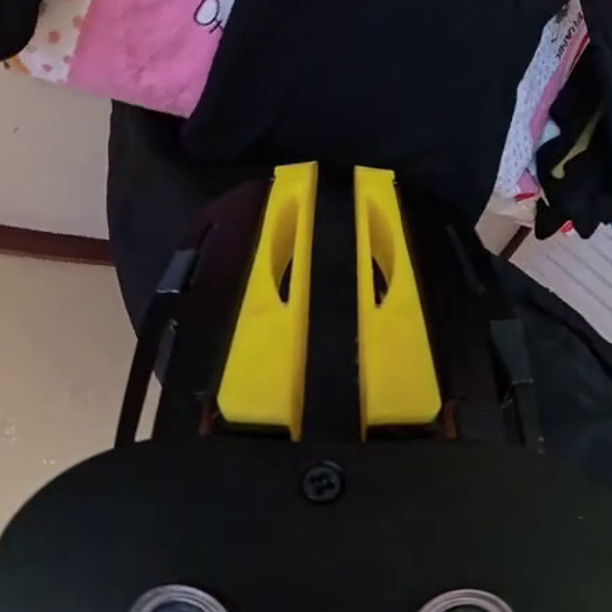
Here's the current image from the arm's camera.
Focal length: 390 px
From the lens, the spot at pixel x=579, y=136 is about 52 centimeters away.
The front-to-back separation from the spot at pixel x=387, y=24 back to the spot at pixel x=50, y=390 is 46 centimeters.
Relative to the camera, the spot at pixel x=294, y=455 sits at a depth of 6 centimeters.
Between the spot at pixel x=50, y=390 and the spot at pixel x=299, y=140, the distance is 73 centimeters.
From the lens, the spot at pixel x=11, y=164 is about 73 centimeters away.
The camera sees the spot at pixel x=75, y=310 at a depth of 88 centimeters.
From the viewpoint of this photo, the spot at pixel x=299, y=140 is 32 centimeters away.
